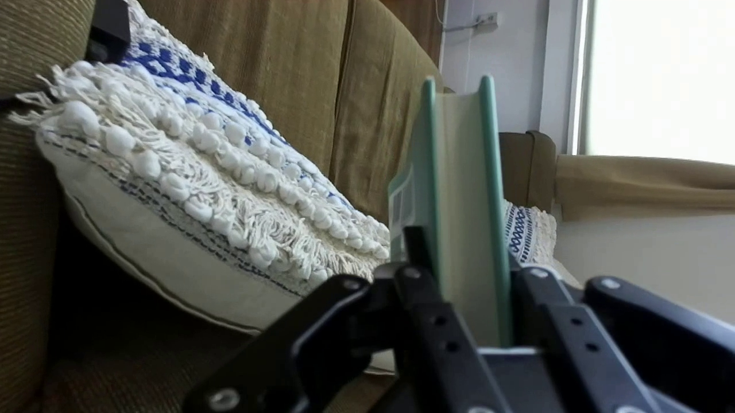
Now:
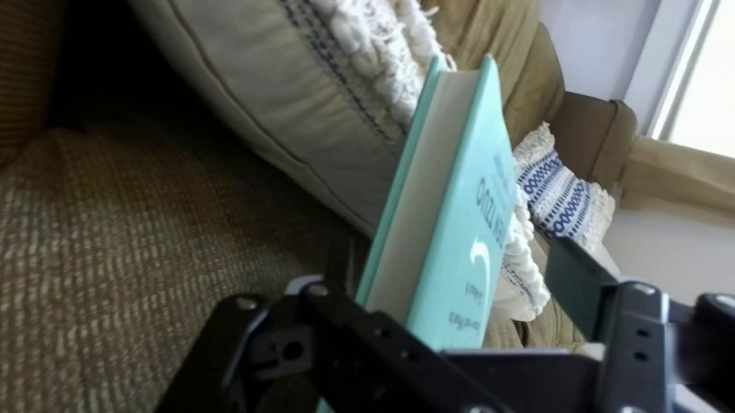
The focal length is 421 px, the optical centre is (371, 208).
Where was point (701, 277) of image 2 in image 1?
[645, 270]
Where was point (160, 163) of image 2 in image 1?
[142, 367]
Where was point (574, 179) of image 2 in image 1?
[514, 208]
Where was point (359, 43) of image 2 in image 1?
[270, 260]
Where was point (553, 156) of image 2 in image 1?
hidden
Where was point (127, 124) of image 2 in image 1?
[110, 338]
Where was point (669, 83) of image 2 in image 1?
[572, 105]
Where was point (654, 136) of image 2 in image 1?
[574, 152]
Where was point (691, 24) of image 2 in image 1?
[575, 53]
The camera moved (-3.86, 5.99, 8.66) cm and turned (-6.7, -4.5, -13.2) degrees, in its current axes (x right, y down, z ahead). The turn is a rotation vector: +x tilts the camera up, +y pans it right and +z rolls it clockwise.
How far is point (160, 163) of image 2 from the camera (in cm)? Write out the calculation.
Same point in image 1: (142, 367)
Lens distortion: small
With the camera's turn undone = (142, 367) rotated by (6.7, 4.5, 13.2) degrees = (166, 260)
Shift in y = 260 − 163 = 97 px
Pixels from centre = 260 − 208 = 52 px
Depth = (focal length × move down − pixels from centre × move ahead) / shift = (421 × 5.99 − 52 × 8.66) / 97 = (2521.79 − 450.32) / 97 = 2071.47 / 97 = 21.4 cm
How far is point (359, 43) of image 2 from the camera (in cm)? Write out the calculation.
Same point in image 1: (270, 260)
Lens distortion: small
With the camera's turn undone = (270, 260) rotated by (6.7, 4.5, 13.2) degrees = (301, 190)
Shift in y = 190 − 43 = 147 px
Pixels from centre = 190 − 208 = -18 px
Depth = (focal length × move down − pixels from centre × move ahead) / shift = (421 × 5.99 − (-18) × 8.66) / 147 = (2521.79 − (-155.88)) / 147 = 2677.67 / 147 = 18.2 cm
